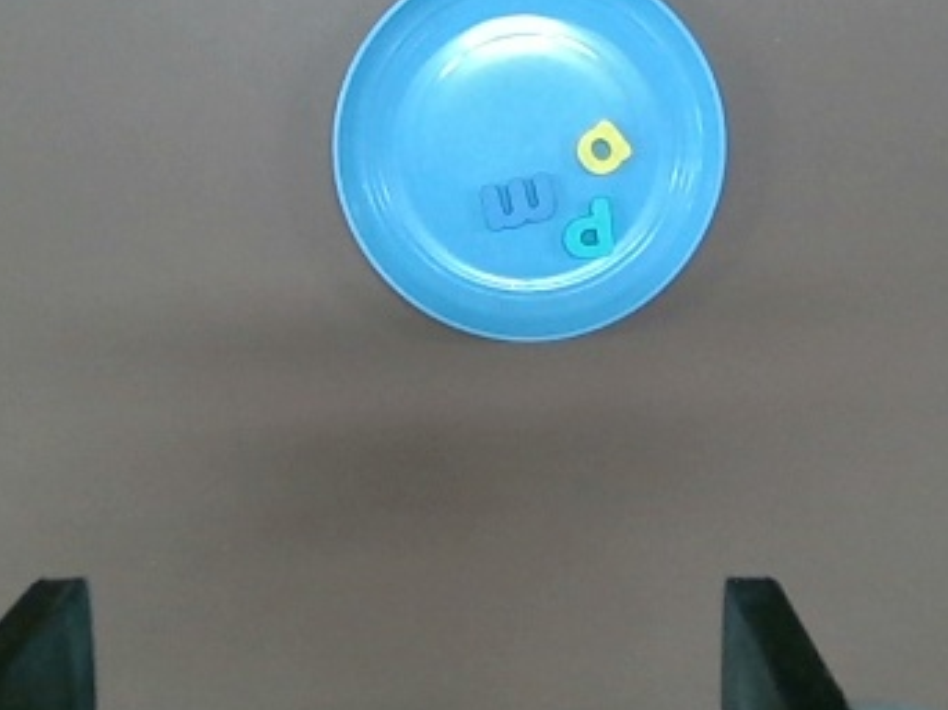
[request] gripper pushed 0.3 m where it points... still short of the blue plate located at (415, 114)?
[reply] Yes.
[request] How far is the blue plate located at (415, 114) from the tool's pointing line, up or down, in the wrist camera image?
[reply] Go 0.070 m up.
